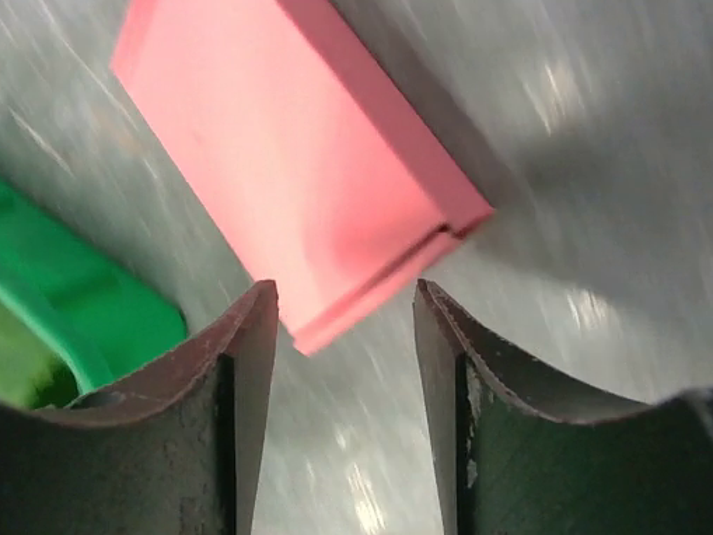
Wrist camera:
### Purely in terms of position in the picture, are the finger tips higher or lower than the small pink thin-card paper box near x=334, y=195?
lower

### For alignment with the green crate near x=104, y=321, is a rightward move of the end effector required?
no

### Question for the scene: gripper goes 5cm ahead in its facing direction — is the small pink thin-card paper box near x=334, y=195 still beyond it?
no

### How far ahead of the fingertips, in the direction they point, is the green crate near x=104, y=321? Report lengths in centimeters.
5.4cm

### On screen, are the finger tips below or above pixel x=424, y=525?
above

